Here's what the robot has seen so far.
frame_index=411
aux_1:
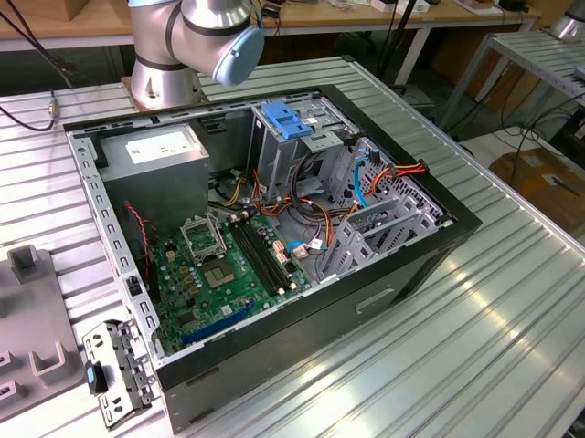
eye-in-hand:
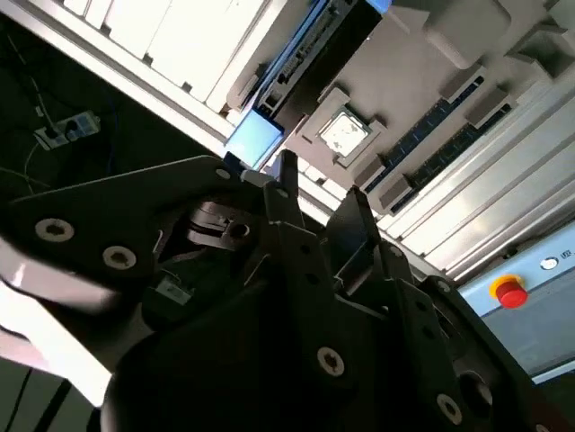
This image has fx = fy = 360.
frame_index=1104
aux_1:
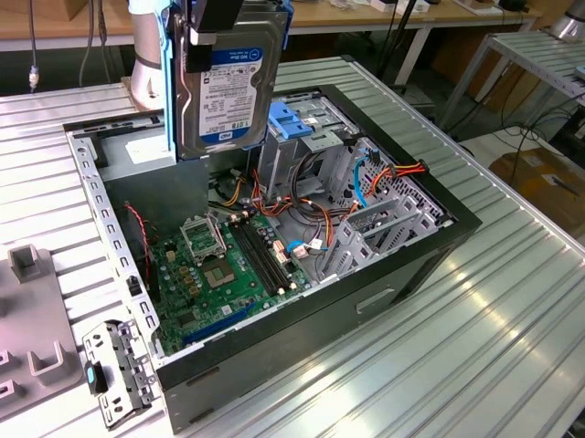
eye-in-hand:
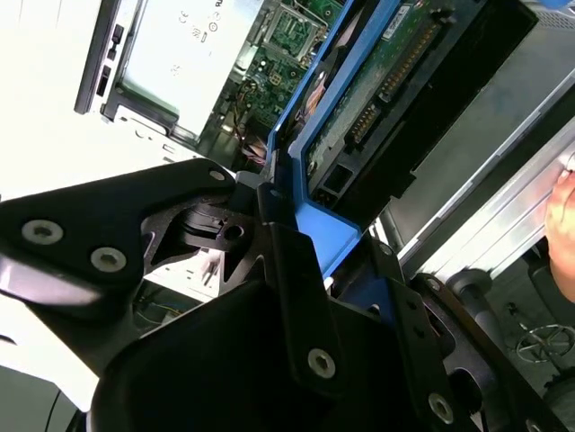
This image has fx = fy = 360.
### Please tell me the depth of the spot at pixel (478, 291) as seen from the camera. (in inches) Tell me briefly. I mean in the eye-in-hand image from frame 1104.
Maybe 23.4 inches.

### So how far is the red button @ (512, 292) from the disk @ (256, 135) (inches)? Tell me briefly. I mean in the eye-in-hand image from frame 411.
About 14.1 inches, straight-line.

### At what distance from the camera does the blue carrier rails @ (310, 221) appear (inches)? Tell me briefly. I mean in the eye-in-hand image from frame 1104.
Maybe 4.9 inches.

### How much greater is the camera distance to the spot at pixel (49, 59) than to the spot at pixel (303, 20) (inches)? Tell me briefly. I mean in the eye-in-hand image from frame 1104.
2.3 inches behind.

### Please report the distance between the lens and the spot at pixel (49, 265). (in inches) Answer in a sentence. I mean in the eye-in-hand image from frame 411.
It's 2.4 inches away.

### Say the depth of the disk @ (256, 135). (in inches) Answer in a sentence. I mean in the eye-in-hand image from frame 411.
That's 7.2 inches.

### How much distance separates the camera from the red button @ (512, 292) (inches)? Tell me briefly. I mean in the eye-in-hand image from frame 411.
Close to 15.2 inches.

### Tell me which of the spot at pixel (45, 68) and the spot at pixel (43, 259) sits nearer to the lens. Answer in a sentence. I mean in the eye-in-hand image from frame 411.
The spot at pixel (43, 259) is nearer the lens.

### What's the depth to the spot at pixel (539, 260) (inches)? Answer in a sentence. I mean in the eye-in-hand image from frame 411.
It's about 15.1 inches away.

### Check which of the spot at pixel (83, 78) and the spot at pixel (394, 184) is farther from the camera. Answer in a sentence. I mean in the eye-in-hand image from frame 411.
The spot at pixel (83, 78) is more distant.

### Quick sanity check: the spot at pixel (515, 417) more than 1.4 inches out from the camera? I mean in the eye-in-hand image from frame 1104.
yes

